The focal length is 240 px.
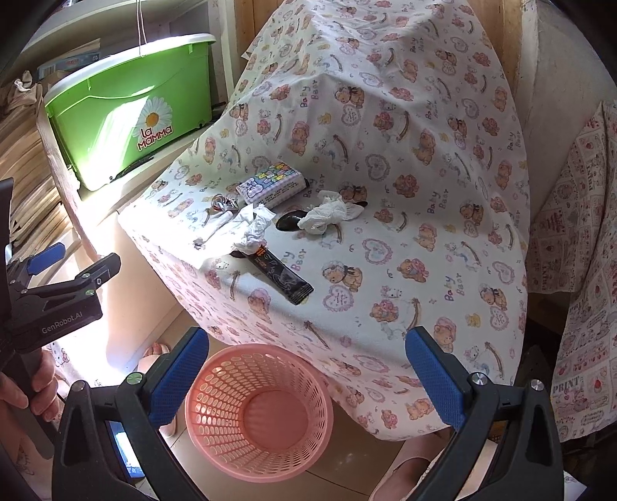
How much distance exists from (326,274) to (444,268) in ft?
0.42

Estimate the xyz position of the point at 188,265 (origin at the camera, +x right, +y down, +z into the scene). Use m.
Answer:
(-0.133, 0.007, 0.240)

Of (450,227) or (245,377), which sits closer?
(450,227)

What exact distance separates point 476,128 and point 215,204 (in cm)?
40.1

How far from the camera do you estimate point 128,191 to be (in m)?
0.38

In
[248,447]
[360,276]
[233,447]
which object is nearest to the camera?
[360,276]

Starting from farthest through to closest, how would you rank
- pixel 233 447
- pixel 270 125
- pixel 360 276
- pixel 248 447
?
pixel 248 447 > pixel 233 447 > pixel 270 125 > pixel 360 276

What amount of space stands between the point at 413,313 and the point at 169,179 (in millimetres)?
435

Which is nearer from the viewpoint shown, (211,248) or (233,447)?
(211,248)

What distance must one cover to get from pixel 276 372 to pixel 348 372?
0.27 metres

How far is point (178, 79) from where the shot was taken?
378mm

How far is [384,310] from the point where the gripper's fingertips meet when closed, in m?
0.09

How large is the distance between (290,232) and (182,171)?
27.7 centimetres

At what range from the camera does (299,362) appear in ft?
1.19

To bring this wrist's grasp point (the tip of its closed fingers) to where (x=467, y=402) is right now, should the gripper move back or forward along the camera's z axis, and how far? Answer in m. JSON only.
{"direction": "back", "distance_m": 0.075}

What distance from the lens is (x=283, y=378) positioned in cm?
46.5

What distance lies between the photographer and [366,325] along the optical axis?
185mm

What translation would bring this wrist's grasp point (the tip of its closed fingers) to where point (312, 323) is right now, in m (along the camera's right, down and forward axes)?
(0.003, 0.016, 0.060)

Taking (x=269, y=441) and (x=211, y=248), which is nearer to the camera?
(x=211, y=248)

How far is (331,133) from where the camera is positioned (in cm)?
27.5

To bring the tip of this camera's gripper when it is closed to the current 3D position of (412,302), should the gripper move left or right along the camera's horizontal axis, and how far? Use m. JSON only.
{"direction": "right", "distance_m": 0.092}

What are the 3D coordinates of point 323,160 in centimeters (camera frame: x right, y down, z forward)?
(2.0, -13.3, 29.7)

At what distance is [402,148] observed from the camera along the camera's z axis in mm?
251

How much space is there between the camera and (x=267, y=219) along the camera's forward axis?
22.2 centimetres

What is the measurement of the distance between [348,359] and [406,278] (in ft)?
0.31

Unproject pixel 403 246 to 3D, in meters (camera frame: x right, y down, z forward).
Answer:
(0.104, -0.014, 0.243)

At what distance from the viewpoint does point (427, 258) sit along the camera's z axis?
0.763 ft
